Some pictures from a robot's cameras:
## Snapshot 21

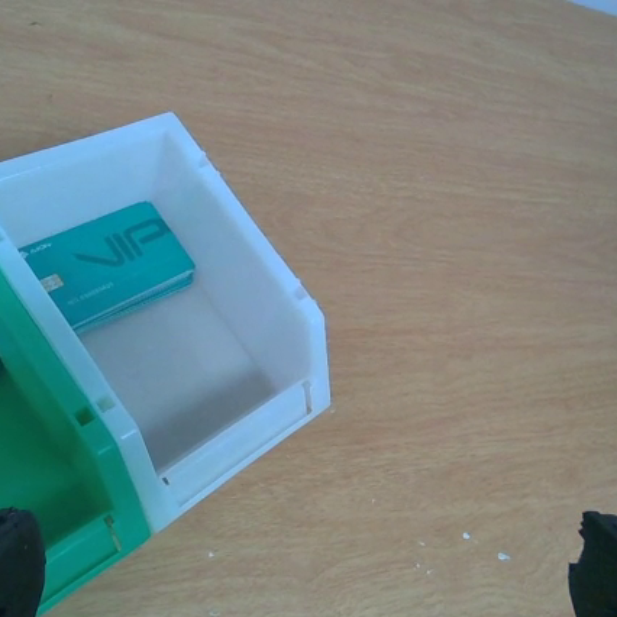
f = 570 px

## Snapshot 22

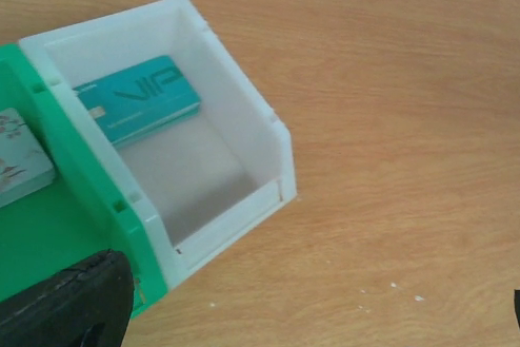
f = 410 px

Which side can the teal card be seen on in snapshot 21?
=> left
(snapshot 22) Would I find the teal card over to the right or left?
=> left
